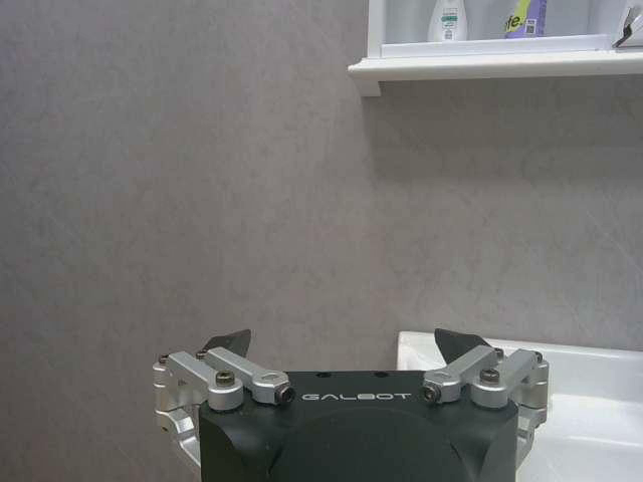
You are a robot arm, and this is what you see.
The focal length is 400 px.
How far would I have to move to get from the spot at pixel 185,176 to the spot at pixel 120,311 in a straight line, in metres?

0.296

How far would I have to move to get from the spot at pixel 329,58 to the spot at pixel 494,65 in a straight line, in metres?

0.246

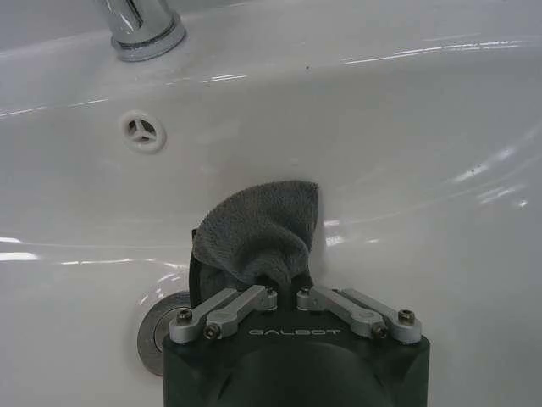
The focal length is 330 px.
How far would I have to move to get from the spot at pixel 154,21 to the spot at pixel 91,351 in a straight line, in metres?

0.254

How far would I have to move to get from the spot at pixel 79,345 to the spot at pixel 479,352 in a straight line, in metres?

0.299

